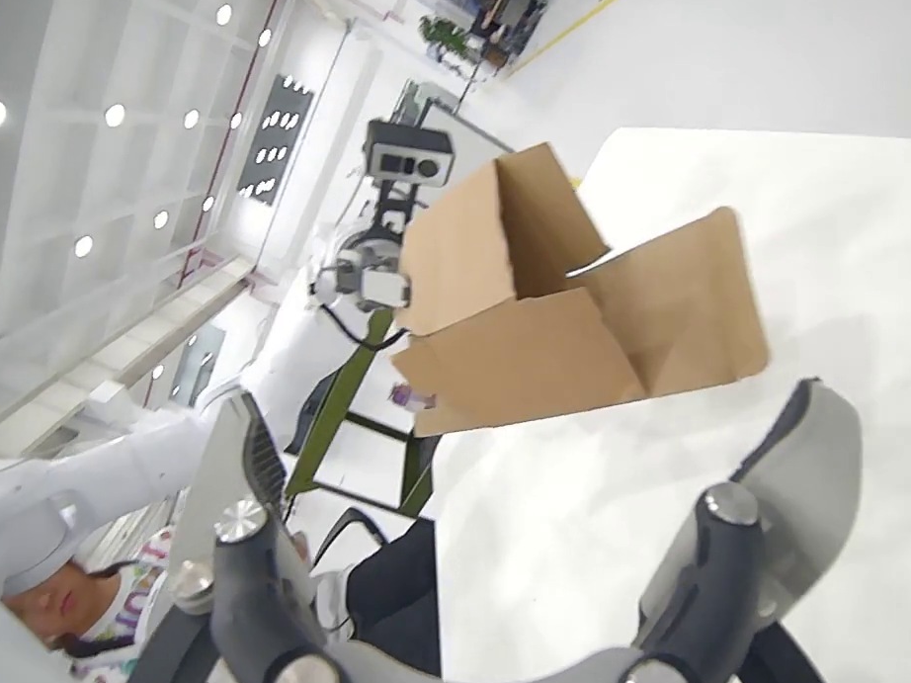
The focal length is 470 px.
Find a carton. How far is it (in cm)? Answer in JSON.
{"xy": [519, 333], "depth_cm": 24.0}
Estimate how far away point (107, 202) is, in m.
4.868
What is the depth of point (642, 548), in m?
0.311
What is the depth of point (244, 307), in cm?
608.0
